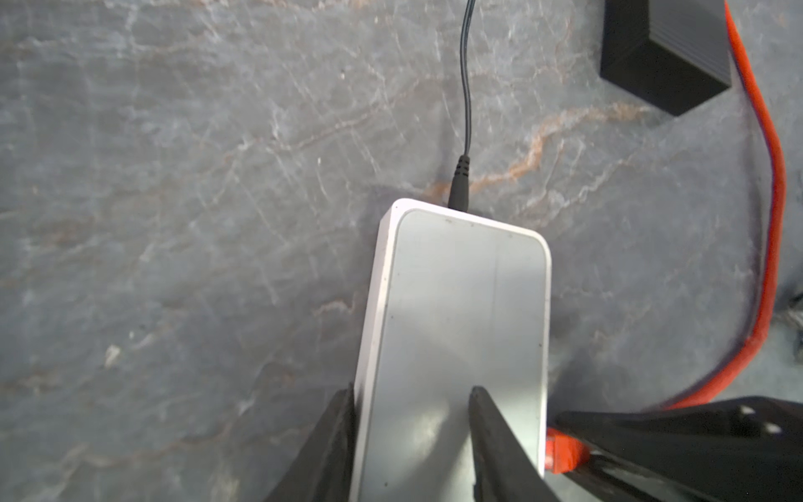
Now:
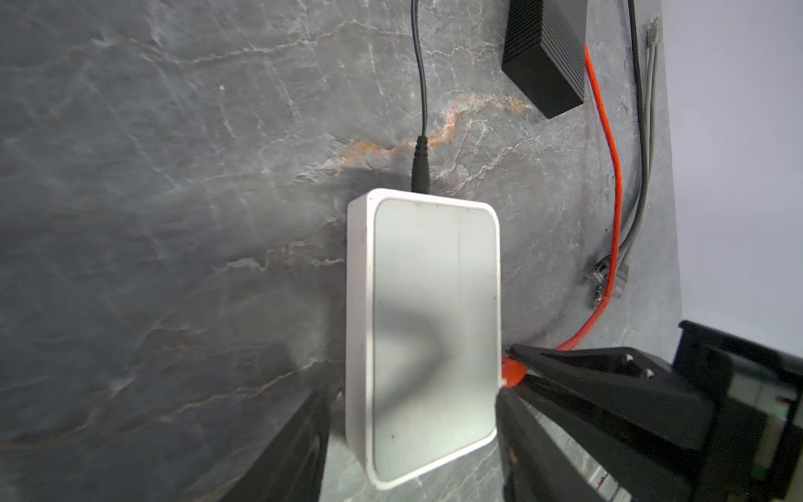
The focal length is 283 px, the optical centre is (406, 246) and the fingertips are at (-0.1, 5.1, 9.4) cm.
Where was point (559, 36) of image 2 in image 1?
[679, 19]
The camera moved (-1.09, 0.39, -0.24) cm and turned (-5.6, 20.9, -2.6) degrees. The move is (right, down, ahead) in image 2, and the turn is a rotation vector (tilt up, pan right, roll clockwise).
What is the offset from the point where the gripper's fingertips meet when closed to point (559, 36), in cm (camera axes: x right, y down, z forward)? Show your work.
Same point in image 1: (679, 19)
Lens distortion: small, but non-square pixels can throw off triangulation
Depth ≈ 19.5 cm
Right of the camera ≈ 10.6 cm
Down from the camera ≈ -13.6 cm
Offset = (right, down, depth) - fingertips = (10.6, -13.6, 19.5) - (-0.1, 5.1, 9.4) = (10.7, -18.7, 10.1) cm
If I closed now, would that point be between the fingertips? no
